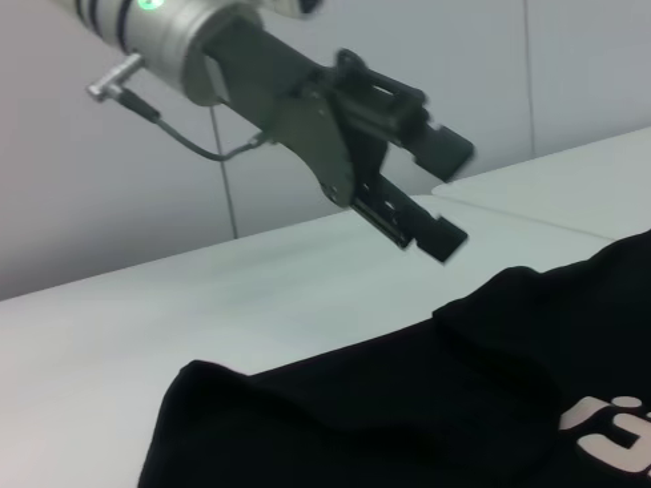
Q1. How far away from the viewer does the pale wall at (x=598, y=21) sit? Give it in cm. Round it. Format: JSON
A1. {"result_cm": 98}

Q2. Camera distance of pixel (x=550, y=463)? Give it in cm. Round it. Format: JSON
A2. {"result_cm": 36}

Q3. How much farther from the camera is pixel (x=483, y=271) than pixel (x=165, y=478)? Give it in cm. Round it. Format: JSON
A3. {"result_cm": 22}

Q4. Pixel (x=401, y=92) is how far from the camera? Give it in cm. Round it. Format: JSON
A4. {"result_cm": 42}

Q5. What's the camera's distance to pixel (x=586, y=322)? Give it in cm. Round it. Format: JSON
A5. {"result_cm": 49}

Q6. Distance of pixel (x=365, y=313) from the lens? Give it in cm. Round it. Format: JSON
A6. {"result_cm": 57}

